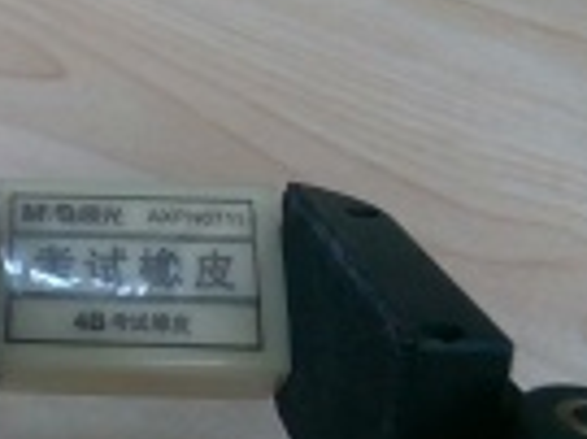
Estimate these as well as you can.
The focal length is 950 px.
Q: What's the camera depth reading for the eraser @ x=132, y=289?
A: ~4.0 in
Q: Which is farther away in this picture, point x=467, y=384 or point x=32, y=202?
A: point x=32, y=202
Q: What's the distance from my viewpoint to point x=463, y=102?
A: ~7.4 in
